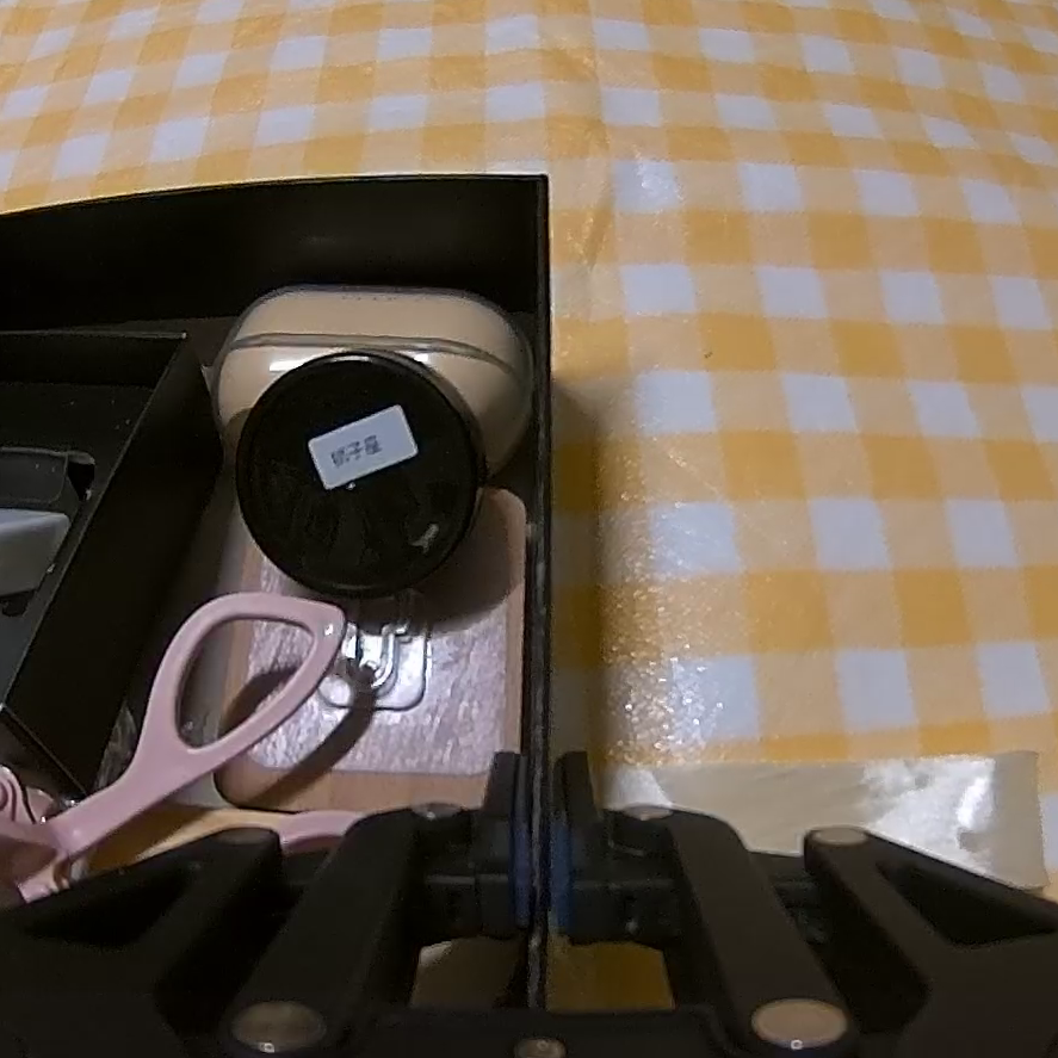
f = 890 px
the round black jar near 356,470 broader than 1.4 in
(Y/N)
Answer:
Y
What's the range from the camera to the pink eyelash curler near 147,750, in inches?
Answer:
5.8 in
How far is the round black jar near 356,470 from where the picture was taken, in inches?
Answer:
6.5 in
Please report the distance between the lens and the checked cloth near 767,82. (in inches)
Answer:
10.7 in
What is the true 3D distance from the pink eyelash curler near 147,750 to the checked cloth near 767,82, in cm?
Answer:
27.9 cm
